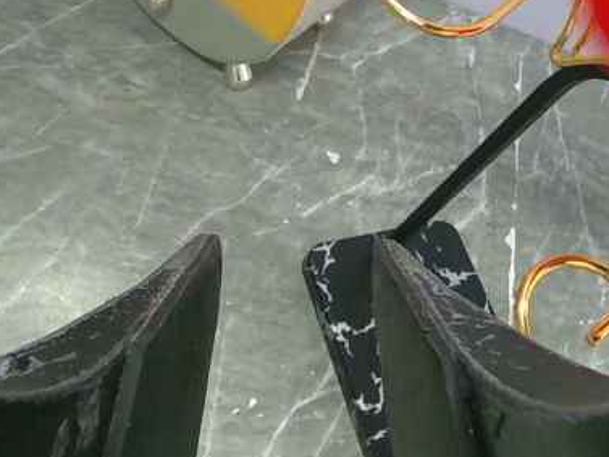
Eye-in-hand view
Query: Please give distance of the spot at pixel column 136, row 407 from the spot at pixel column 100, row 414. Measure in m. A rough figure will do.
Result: Roughly 0.01 m
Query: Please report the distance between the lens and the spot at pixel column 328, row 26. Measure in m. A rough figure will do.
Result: Roughly 0.62 m
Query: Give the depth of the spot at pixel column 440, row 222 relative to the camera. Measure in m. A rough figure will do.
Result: Roughly 0.53 m
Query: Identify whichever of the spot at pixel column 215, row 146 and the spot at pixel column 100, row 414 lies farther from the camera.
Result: The spot at pixel column 215, row 146
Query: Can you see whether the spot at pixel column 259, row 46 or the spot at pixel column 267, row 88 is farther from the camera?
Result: The spot at pixel column 267, row 88
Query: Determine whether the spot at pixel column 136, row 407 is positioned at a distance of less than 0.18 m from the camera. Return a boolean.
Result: True
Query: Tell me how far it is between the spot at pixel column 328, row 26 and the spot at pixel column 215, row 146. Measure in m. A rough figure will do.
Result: Roughly 0.20 m
